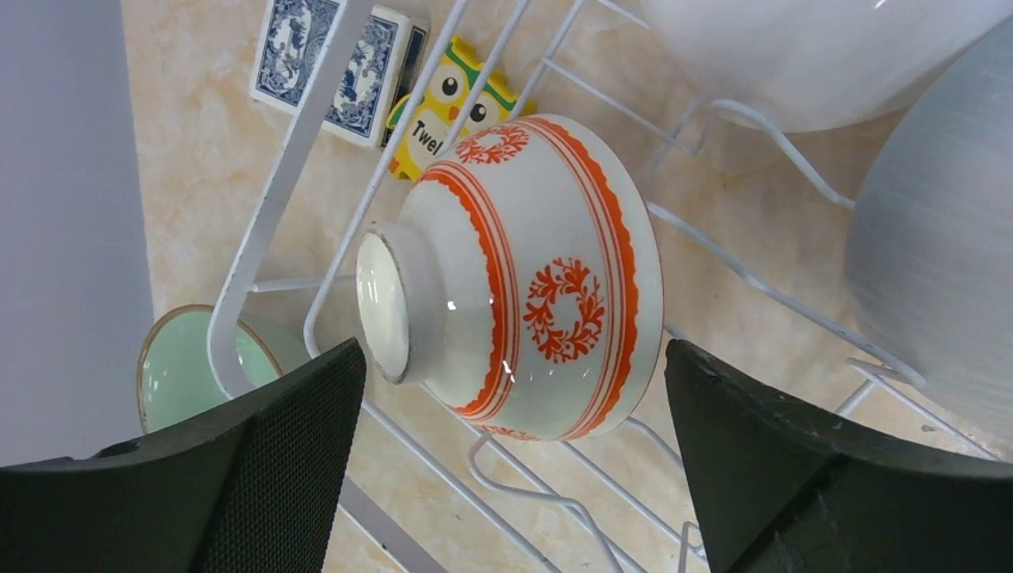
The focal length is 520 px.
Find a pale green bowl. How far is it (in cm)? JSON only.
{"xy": [177, 388], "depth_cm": 28.5}
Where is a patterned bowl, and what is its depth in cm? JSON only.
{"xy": [508, 277], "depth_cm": 13.2}
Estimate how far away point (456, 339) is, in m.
0.137
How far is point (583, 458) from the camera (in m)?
0.253
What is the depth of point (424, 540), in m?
0.301
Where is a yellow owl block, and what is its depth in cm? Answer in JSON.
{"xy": [459, 71], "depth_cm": 23.2}
